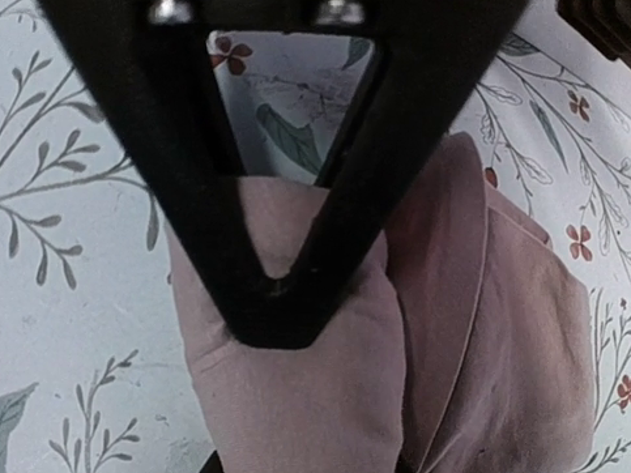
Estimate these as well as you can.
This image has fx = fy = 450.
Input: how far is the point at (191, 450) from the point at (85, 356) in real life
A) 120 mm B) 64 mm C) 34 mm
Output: C
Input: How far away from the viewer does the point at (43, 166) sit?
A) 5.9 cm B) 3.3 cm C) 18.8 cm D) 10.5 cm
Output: D
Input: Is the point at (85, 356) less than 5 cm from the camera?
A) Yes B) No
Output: B
